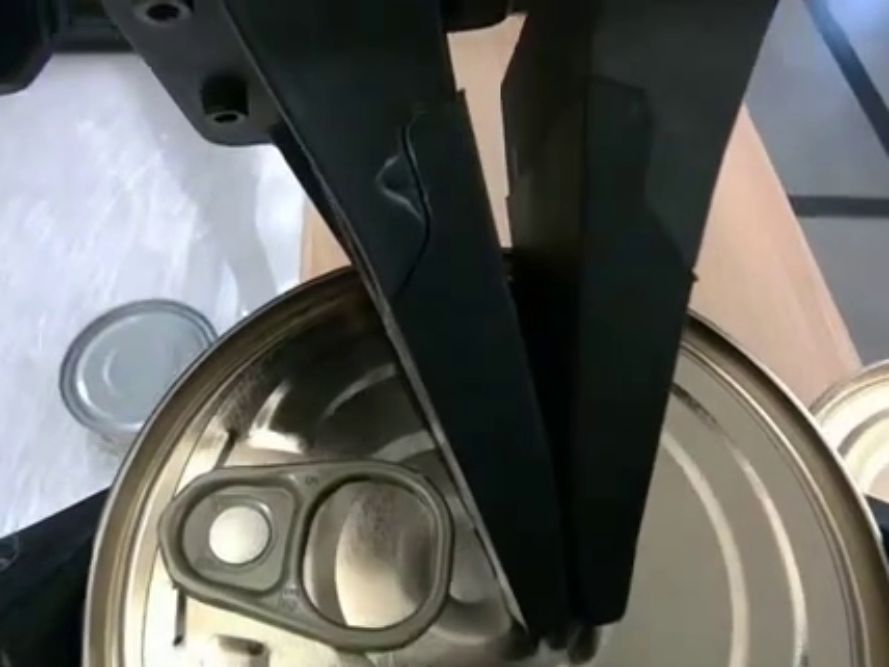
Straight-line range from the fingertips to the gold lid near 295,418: 3 centimeters.
